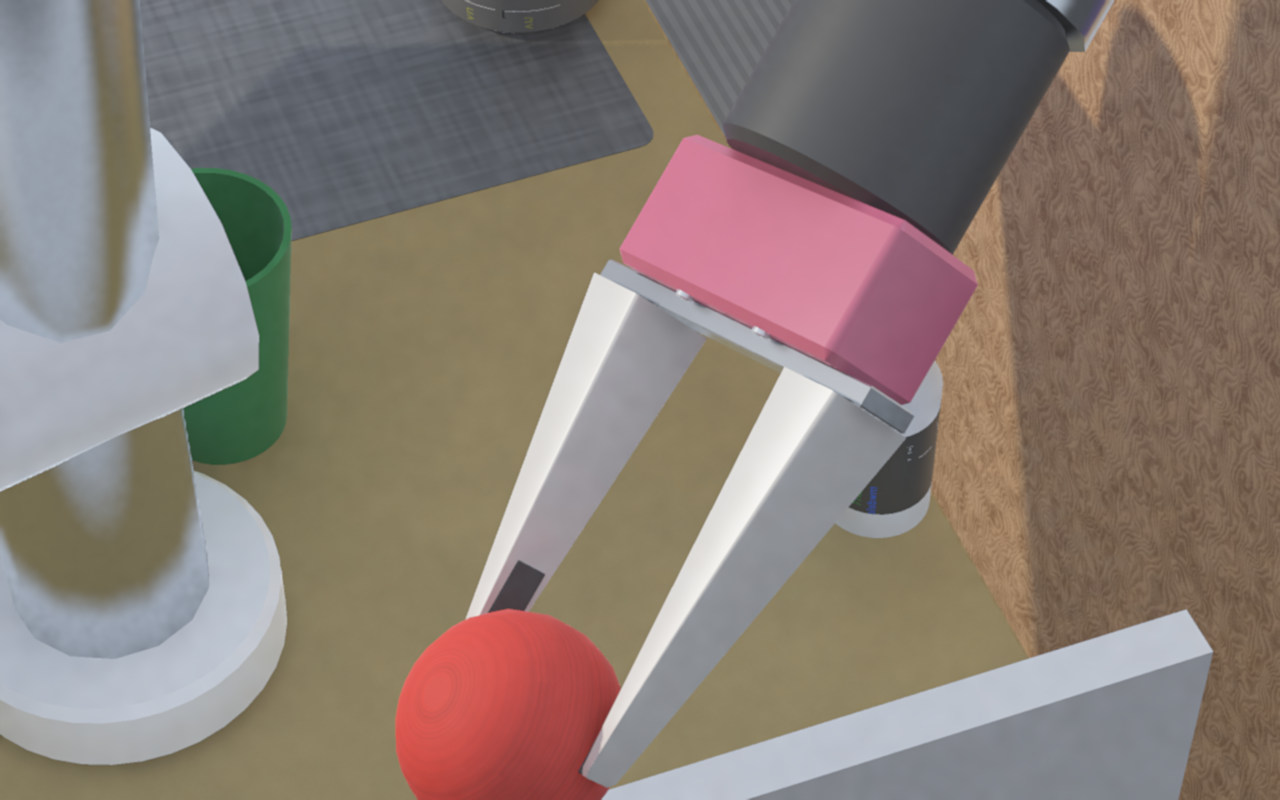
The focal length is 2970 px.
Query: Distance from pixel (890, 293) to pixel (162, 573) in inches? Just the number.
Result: 18.0
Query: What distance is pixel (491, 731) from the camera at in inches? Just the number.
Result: 29.7
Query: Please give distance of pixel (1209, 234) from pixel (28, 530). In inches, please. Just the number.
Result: 27.2
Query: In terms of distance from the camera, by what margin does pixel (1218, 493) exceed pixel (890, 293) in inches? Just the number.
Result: 33.7
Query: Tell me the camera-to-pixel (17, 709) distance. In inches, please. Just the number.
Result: 44.6
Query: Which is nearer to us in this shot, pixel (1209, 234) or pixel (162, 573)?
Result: pixel (162, 573)
